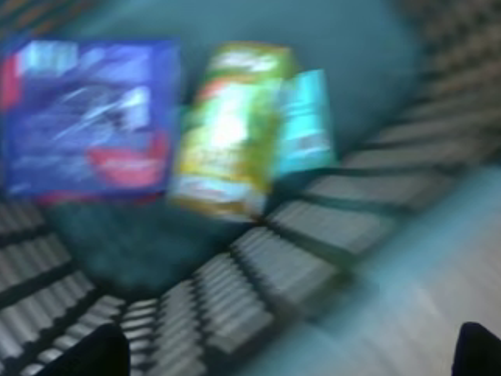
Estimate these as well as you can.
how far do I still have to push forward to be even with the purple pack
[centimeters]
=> 28.7 cm
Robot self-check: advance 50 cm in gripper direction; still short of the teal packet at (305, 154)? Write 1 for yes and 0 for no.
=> 0
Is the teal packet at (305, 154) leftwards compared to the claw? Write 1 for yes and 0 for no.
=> 0
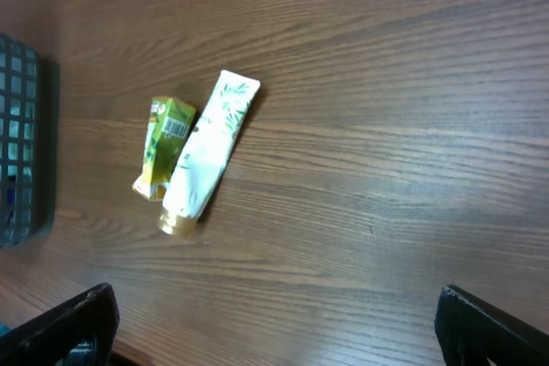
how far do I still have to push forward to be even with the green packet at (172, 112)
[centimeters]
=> 34.1 cm
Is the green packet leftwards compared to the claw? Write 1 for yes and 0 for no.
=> 1
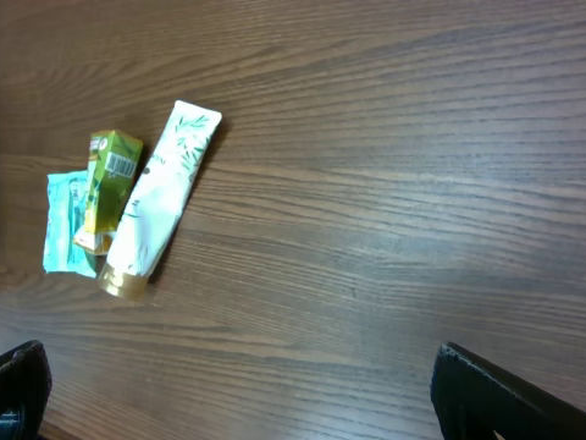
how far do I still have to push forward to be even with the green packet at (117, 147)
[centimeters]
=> 34.1 cm
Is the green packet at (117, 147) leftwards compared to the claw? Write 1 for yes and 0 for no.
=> 1
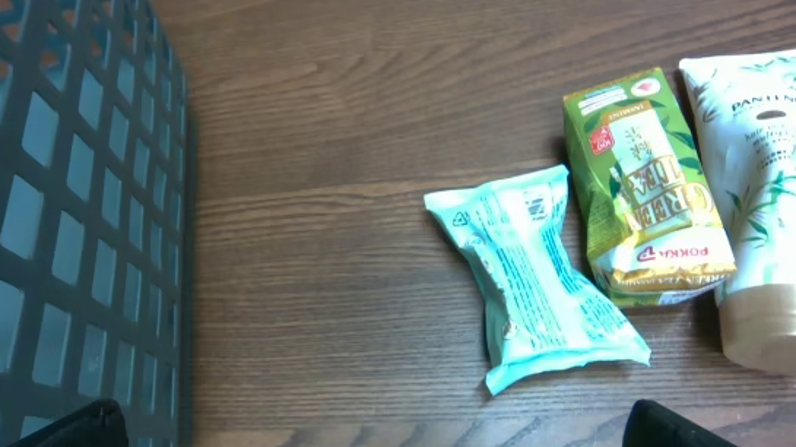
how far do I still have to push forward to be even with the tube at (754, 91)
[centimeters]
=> 21.7 cm
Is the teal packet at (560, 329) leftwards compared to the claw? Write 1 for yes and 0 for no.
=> 0
